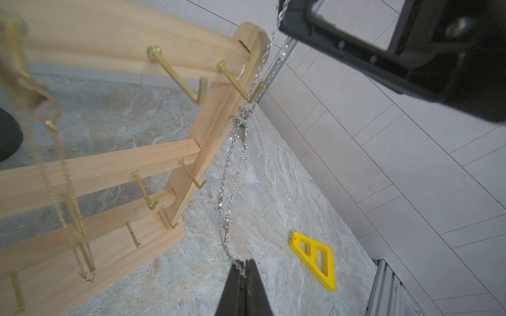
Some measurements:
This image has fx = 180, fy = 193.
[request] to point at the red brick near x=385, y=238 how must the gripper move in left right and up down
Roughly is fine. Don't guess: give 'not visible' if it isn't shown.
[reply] not visible
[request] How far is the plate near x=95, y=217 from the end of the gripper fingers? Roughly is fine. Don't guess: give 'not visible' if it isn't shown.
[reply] not visible
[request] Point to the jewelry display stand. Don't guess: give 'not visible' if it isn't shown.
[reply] x=216, y=114
